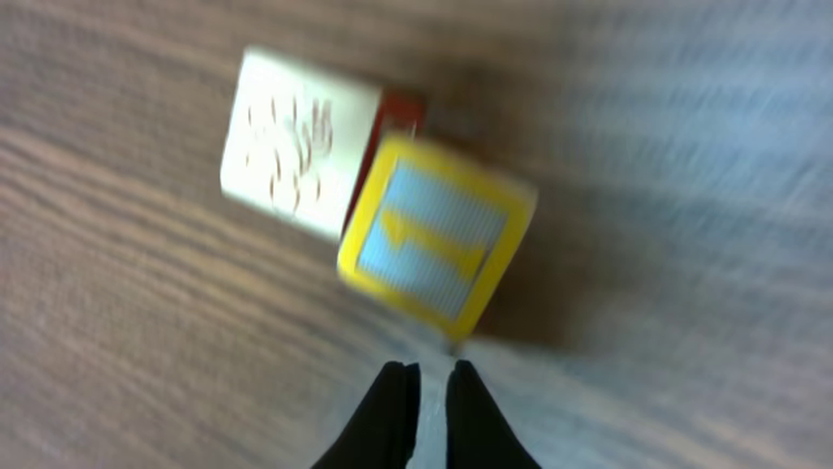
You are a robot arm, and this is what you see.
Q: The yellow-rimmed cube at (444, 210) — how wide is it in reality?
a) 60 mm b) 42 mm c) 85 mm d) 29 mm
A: d) 29 mm
